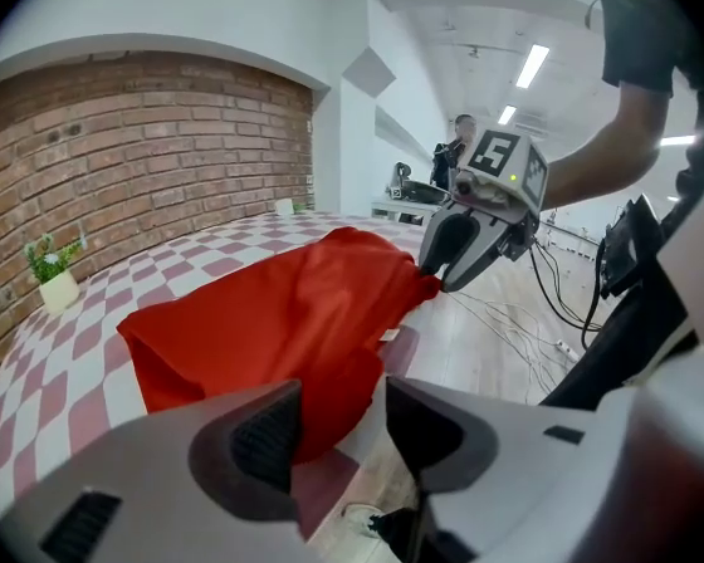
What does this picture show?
It shows a red cloth on a checkered table, with one gripper holding its edge and another gripper's jaws in the foreground.
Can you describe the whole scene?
A red cloth lies on a table with a checkered covering, and a gripper with black-and-white markers holds one corner of it. A brick wall and a small potted plant are on the left. On the right is a bright room with ceiling lights, cables on the floor, and people in dark clothing.
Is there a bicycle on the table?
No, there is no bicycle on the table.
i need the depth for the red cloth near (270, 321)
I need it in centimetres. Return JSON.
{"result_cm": 16.7}
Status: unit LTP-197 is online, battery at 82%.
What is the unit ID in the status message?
LTP-197
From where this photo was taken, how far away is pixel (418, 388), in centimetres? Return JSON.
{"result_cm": 7.3}
